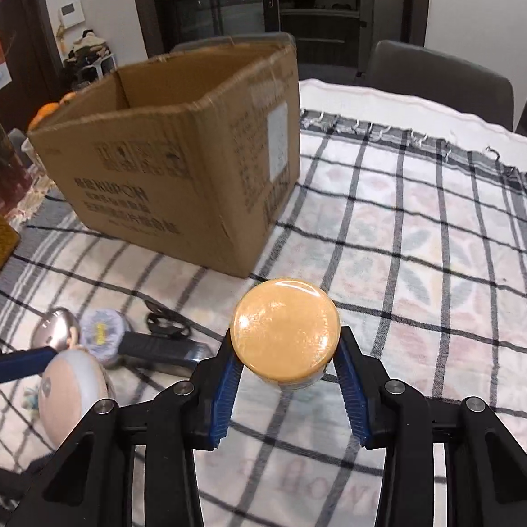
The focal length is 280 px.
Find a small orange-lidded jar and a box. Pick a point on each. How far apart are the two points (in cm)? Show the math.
Small orange-lidded jar: at (284, 324), depth ≈ 9.6 cm
Box: at (176, 156), depth ≈ 12.7 cm
Offset across the image ≈ 9.5 cm
Depth offset = 12.7 - 9.6 = 3.1 cm
Straight-line distance = sqrt(offset across the image^2 + depth offset^2) = sqrt(9.5^2 + 3.1^2) = 10.0 cm
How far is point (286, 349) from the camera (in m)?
0.091
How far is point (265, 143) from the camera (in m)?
0.180
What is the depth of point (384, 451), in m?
0.145
